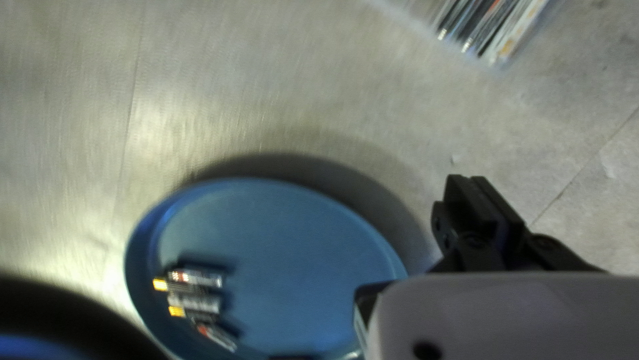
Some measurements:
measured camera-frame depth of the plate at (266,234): 29.2 centimeters
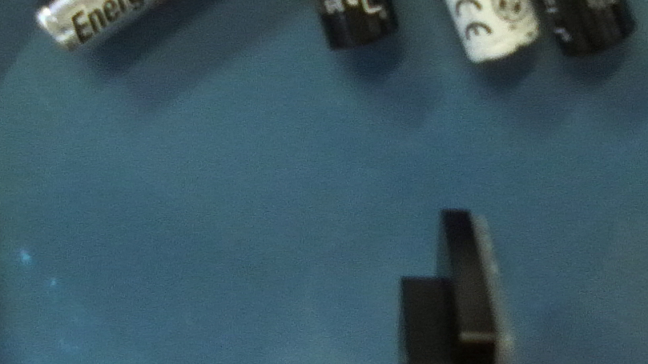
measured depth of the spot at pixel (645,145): 17.0 centimeters
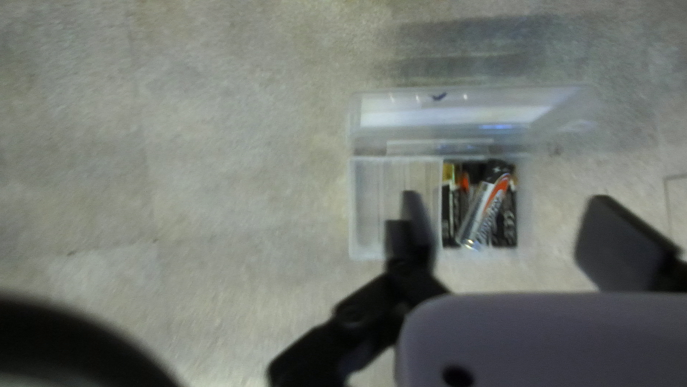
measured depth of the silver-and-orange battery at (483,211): 19.8 centimeters
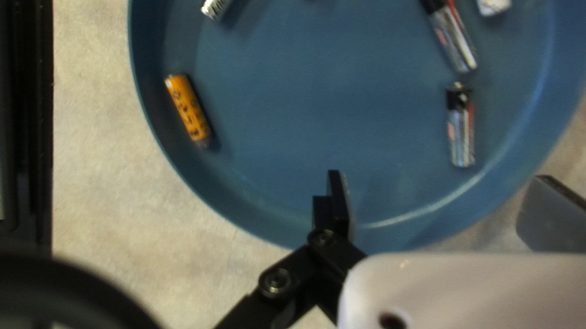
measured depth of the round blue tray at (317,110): 21.3 centimeters
